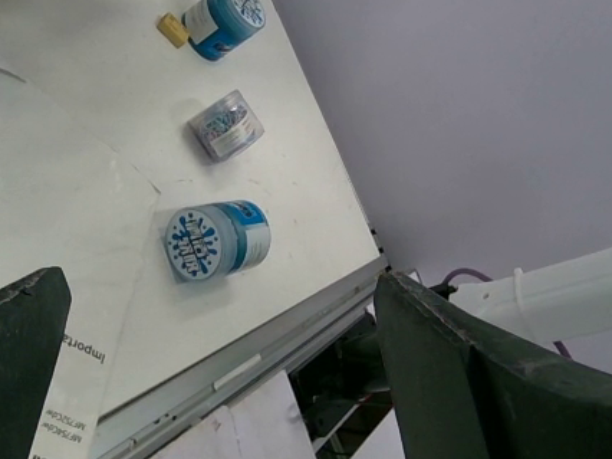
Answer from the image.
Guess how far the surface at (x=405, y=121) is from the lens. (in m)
It's about 0.847 meters away.
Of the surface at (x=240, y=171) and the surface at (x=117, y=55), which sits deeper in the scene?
I'd go with the surface at (x=240, y=171).
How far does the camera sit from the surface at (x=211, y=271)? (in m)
The depth is 0.457 meters.
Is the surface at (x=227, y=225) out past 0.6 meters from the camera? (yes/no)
No.
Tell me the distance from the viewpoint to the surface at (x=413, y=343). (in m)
Somewhere near 0.121 meters.
